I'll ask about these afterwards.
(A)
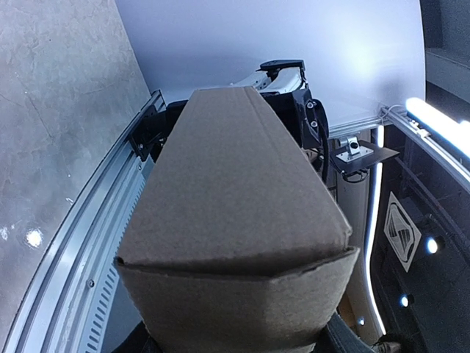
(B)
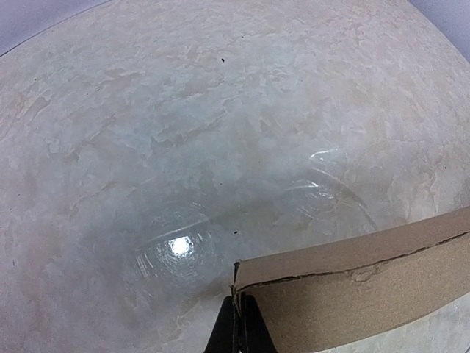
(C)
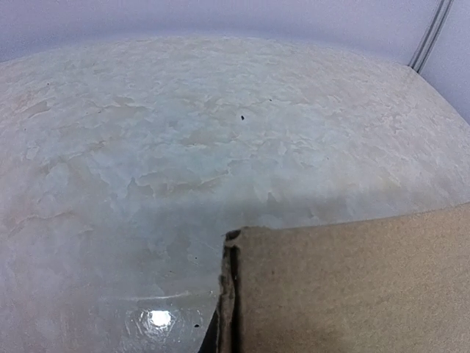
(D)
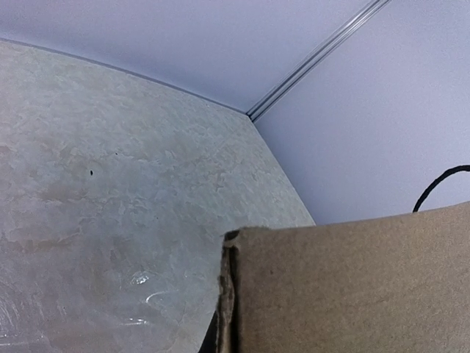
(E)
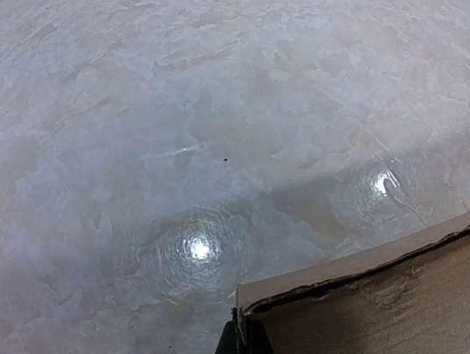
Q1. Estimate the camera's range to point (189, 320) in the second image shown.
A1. 18.6 cm.

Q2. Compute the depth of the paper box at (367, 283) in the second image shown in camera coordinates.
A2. 10.7 cm.

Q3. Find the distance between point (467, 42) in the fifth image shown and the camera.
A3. 27.7 cm.

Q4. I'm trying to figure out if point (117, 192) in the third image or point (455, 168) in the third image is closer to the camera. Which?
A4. Point (117, 192) in the third image.

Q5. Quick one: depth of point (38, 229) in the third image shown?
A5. 15.3 cm.

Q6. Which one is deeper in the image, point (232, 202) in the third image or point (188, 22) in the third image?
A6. Point (188, 22) in the third image.

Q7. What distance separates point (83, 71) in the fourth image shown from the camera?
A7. 35.3 cm.

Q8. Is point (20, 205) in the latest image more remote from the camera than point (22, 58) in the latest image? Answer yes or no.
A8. No.

